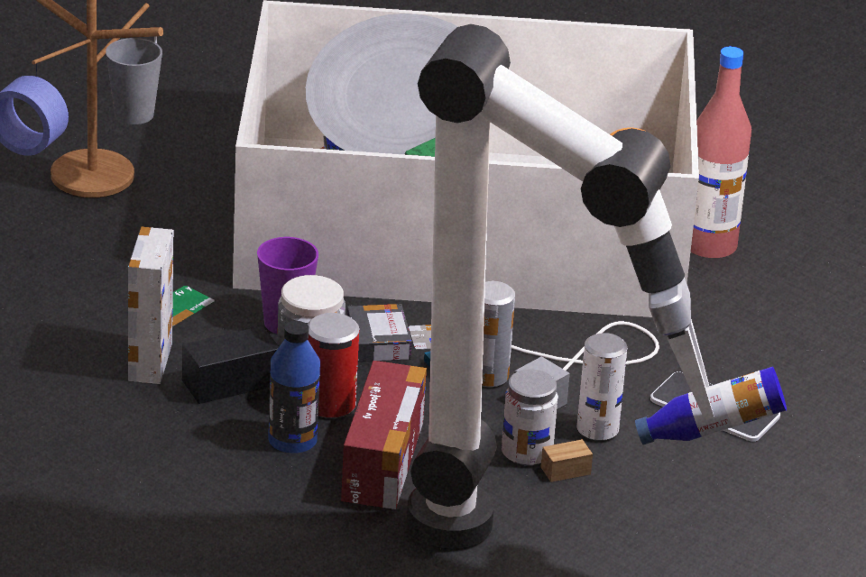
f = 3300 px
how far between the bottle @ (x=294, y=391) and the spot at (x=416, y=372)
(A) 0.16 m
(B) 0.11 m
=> A
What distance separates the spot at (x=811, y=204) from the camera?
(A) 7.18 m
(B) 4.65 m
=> B
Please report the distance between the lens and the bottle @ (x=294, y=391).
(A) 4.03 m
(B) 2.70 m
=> A
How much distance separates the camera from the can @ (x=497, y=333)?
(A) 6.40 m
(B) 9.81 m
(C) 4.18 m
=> C
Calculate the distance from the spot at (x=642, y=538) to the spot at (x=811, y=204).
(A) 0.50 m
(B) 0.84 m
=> B
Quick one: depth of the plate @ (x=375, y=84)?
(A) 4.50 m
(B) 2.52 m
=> A
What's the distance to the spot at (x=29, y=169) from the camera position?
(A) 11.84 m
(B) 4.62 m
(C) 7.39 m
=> B
